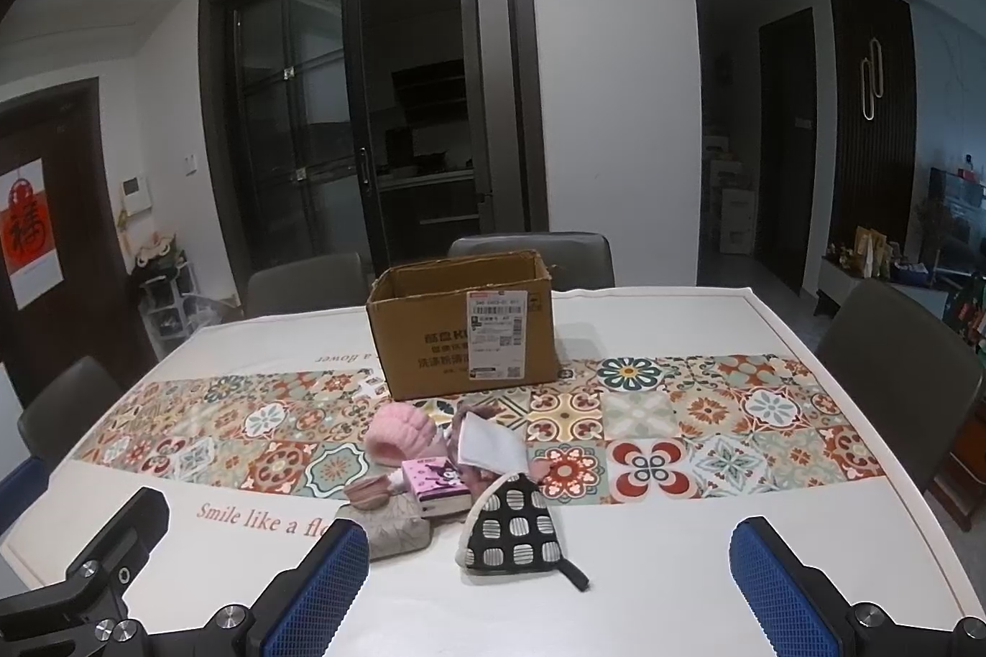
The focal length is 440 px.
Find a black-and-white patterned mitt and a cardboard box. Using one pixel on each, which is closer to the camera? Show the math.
Black-and-white patterned mitt: at (507, 537), depth ≈ 35.2 cm
Cardboard box: at (455, 323), depth ≈ 53.6 cm
Comparison: 35.2 < 53.6
Closer: black-and-white patterned mitt
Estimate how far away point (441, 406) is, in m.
0.58
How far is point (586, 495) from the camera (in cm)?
43.0
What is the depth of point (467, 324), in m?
0.54
